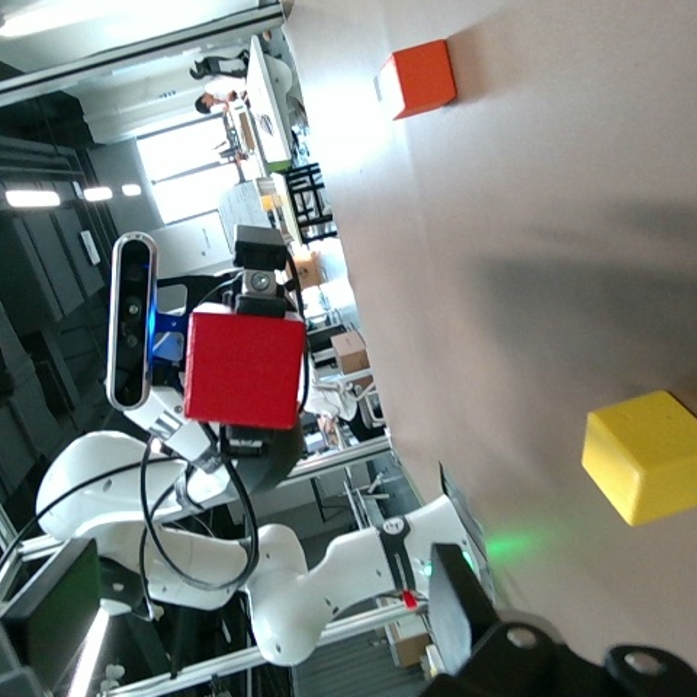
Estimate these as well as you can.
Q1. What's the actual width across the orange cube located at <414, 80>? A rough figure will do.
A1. ~0.05 metres

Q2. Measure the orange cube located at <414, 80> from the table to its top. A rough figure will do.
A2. ~0.05 metres

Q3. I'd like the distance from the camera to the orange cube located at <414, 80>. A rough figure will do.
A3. ~0.47 metres

